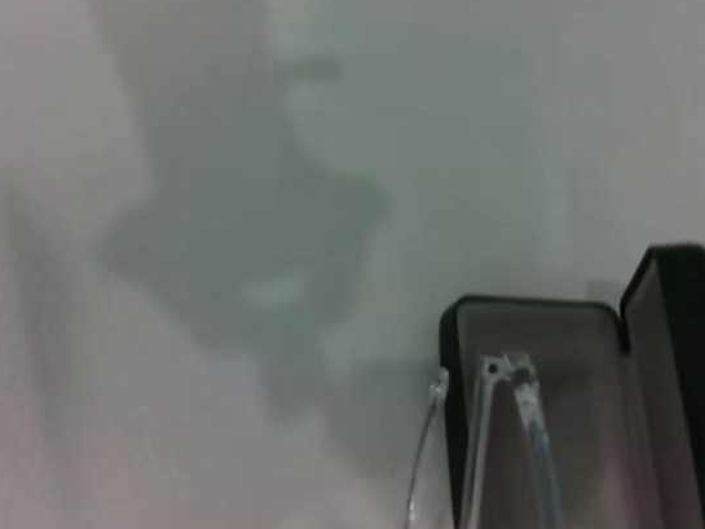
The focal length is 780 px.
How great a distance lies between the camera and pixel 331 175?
0.923 ft

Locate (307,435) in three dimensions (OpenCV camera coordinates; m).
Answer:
(-0.015, 0.055, 0.253)

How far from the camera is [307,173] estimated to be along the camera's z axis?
10.99 inches

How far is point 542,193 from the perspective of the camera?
0.30 metres

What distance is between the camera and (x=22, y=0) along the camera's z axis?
0.27m

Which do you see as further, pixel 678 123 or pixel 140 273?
pixel 678 123

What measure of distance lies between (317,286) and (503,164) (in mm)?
91

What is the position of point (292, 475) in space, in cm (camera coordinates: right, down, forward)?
(-1.9, 6.6, 24.9)

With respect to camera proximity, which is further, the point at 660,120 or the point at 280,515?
the point at 660,120

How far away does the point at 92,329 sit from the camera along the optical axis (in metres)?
0.25

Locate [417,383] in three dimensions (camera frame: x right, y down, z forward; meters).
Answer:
(0.022, 0.040, 0.266)

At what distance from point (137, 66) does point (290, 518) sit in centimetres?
16.0

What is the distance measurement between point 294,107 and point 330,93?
1.6 centimetres

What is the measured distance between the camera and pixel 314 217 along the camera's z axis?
0.902 feet

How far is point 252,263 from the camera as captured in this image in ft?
0.87

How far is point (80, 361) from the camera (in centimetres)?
24.6

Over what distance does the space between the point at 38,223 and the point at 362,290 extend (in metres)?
0.11

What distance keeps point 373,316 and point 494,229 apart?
6.0cm

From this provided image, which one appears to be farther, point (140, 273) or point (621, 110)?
point (621, 110)

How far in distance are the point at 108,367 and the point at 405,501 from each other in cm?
10.3

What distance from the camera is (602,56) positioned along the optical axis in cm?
33.3
